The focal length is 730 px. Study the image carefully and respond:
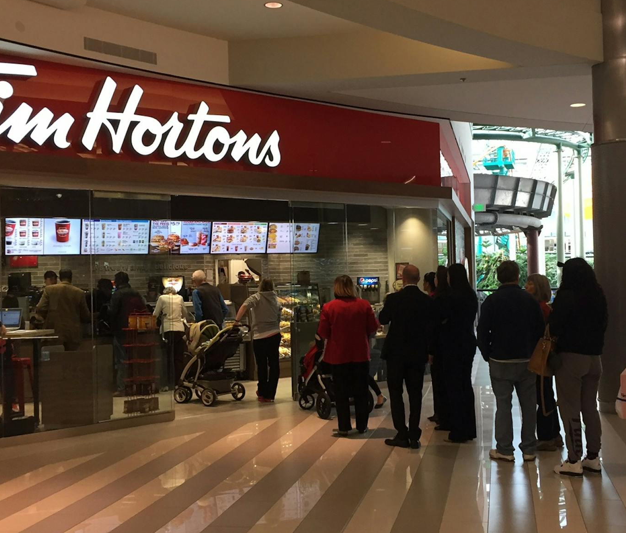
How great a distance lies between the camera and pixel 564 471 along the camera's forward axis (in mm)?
5350

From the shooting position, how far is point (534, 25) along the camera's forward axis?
6.97 metres

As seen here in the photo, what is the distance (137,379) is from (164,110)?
2.93m

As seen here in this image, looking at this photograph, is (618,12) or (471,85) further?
(471,85)

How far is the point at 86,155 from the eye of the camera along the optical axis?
7.45 m

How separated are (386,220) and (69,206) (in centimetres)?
431

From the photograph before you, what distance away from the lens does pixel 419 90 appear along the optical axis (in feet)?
30.3

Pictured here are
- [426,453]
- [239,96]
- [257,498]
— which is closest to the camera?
[257,498]

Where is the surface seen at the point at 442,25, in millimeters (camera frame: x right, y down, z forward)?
(1113, -2069, 6287)

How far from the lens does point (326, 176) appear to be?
9.37 meters

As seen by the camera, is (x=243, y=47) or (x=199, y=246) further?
(x=199, y=246)

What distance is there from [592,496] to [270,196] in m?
5.17

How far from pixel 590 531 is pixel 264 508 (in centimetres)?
197

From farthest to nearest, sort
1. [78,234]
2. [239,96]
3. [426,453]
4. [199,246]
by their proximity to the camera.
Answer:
1. [199,246]
2. [239,96]
3. [78,234]
4. [426,453]

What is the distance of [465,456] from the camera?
236 inches

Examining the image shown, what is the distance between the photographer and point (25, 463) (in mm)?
6187

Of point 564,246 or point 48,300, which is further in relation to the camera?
point 564,246

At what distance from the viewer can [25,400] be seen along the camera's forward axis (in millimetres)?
6969

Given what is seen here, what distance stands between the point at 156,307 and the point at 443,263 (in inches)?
212

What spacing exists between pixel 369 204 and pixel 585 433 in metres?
4.94

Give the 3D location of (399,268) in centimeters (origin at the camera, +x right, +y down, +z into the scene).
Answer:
(120, 3, 1013)

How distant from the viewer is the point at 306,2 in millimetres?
5710

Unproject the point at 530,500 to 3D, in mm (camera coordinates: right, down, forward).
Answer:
(1416, 1522, 4782)
